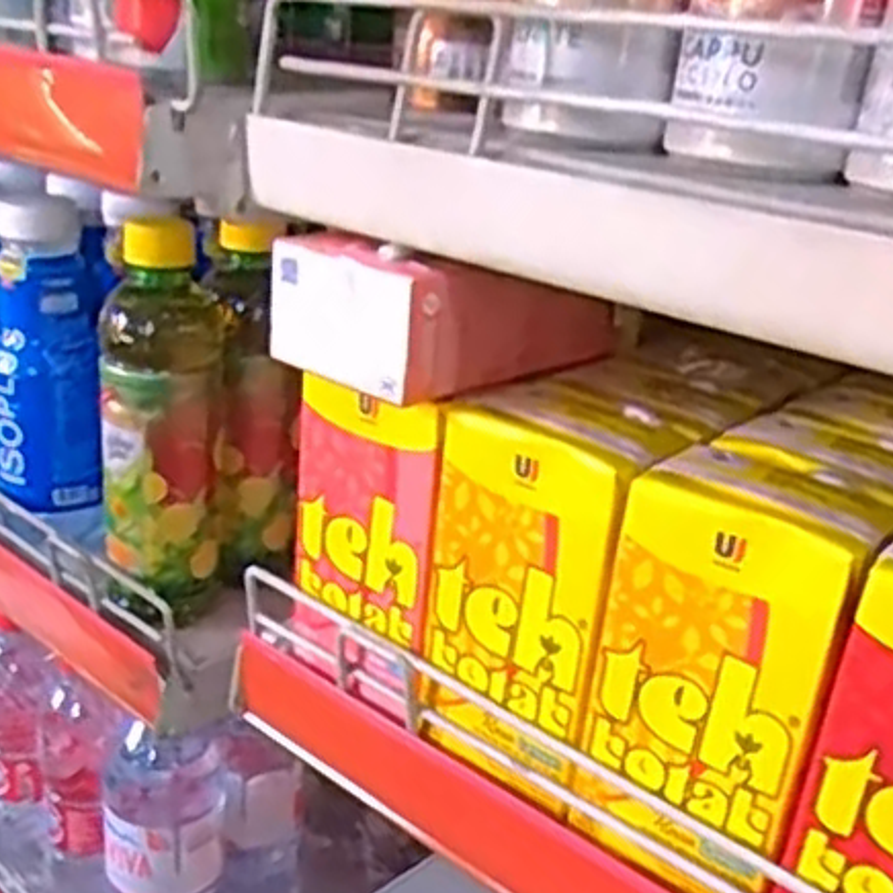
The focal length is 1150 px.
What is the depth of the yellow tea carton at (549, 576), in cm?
37.8
